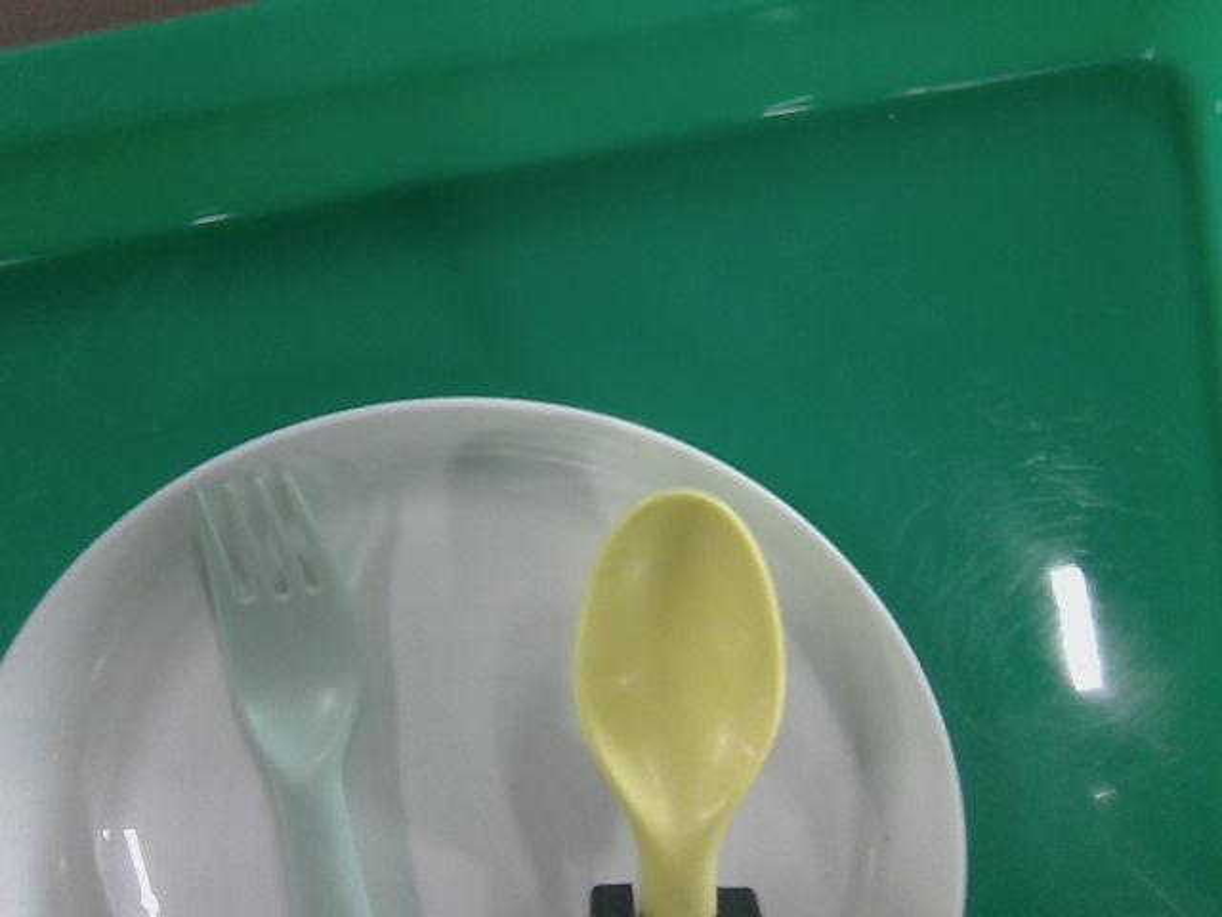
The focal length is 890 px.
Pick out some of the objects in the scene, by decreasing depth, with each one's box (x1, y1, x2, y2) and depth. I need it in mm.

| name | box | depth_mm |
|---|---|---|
| green tray | [0, 0, 1222, 917] | 179 |
| white plate | [0, 399, 964, 917] | 174 |
| light green fork | [195, 474, 370, 917] | 173 |

